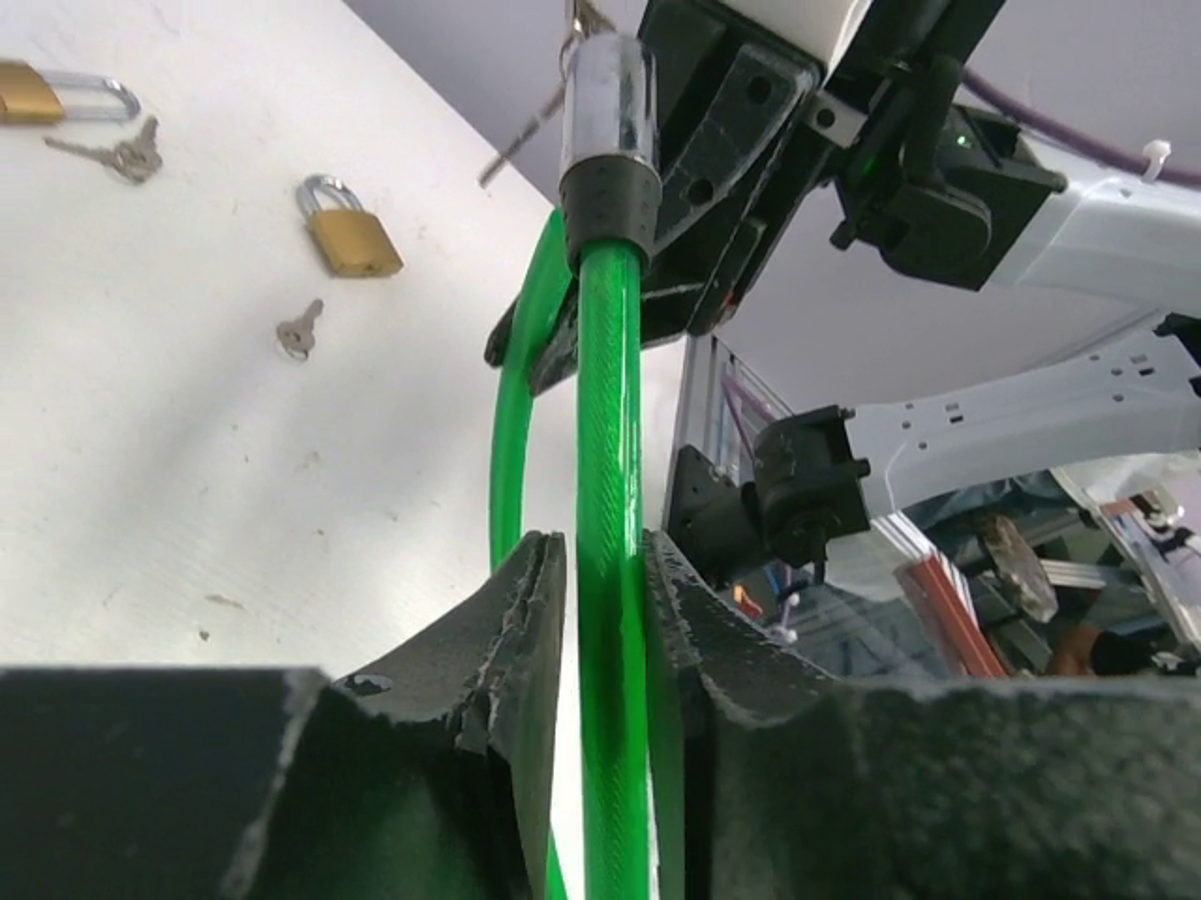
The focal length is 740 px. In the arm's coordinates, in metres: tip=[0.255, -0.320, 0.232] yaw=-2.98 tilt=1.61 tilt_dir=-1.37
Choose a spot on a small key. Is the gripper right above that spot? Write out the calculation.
Small key: pixel (297, 336)
Spot straight below the gripper: (217, 799)
Gap right in the image: about -0.045 m (as if seen from straight overhead; perspective puts the point's pixel right of the landing spot)
Gap up in the image: about 0.226 m
Image right, in the arm's axes = (cos(yaw), sin(yaw)) = (cos(-2.98), sin(-2.98)) = (-0.987, -0.161)
Image up, in the arm's axes = (-sin(yaw), cos(yaw)) = (0.161, -0.987)
Move = gap right * image right + gap up * image up = -0.045 * (-0.987, -0.161) + 0.226 * (0.161, -0.987) = (0.081, -0.216) m
New position = tip + move = (0.255, -0.320) + (0.081, -0.216) = (0.336, -0.536) m
Length of the move = sqrt(0.081^2 + (-0.216)^2) = 0.231 m
Lined up (within 0.02 m)? 0.231 >= 0.02, so no
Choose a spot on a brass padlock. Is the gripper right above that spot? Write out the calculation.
Brass padlock: pixel (351, 239)
Spot straight below the gripper: (217, 799)
Gap right in the image: about -0.044 m (as if seen from straight overhead; perspective puts the point's pixel right of the landing spot)
Gap up in the image: about 0.307 m
Image right, in the arm's axes = (cos(yaw), sin(yaw)) = (cos(-2.98), sin(-2.98)) = (-0.987, -0.161)
Image up, in the arm's axes = (-sin(yaw), cos(yaw)) = (0.161, -0.987)
Move = gap right * image right + gap up * image up = -0.044 * (-0.987, -0.161) + 0.307 * (0.161, -0.987) = (0.093, -0.296) m
New position = tip + move = (0.255, -0.320) + (0.093, -0.296) = (0.348, -0.616) m
Length of the move = sqrt(0.093^2 + (-0.296)^2) = 0.310 m
Lined up (within 0.02 m)? 0.310 >= 0.02, so no
